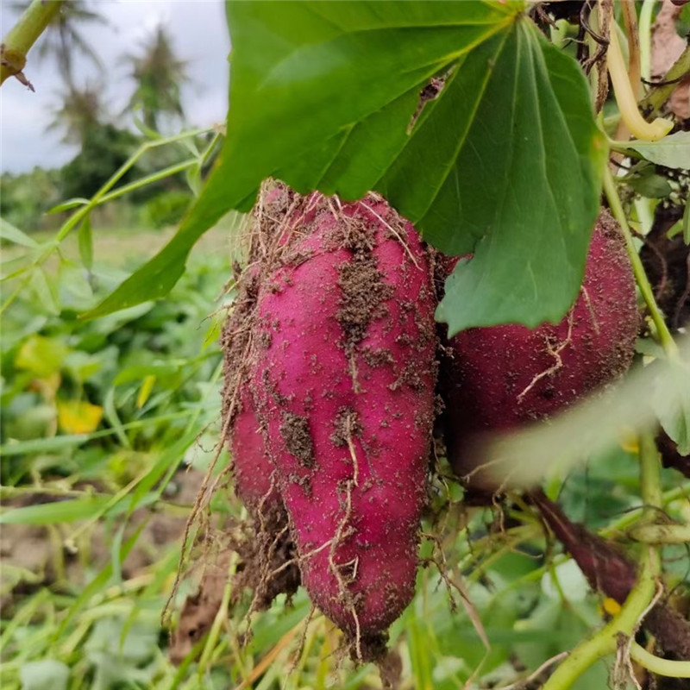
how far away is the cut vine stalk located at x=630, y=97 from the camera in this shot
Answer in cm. approximately 36.7 cm
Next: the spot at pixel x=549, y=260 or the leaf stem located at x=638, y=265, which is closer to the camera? the spot at pixel x=549, y=260
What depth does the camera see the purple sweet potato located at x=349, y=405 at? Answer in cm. approximately 35.2 cm
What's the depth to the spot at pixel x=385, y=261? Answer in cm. approximately 36.1 cm
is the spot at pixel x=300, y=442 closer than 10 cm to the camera no
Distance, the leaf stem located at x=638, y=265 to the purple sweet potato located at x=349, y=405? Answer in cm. approximately 11.6 cm
